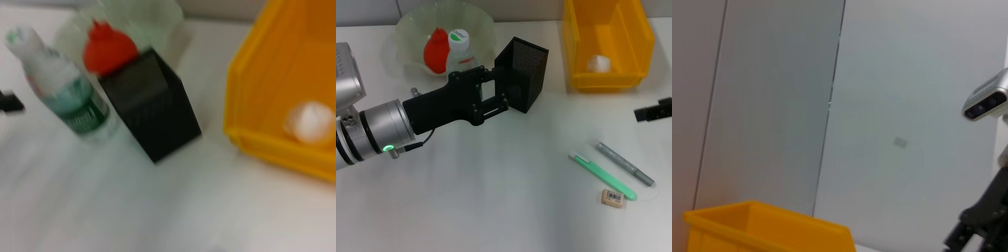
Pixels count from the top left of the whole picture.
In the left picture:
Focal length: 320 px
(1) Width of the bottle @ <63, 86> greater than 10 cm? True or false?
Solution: False
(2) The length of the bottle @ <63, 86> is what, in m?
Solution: Around 0.148 m
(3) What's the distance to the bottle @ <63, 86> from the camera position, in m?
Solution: Around 0.356 m
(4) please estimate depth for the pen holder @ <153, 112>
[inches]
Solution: Around 12.8 in
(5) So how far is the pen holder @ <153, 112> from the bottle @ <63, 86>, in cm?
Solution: Around 11.0 cm
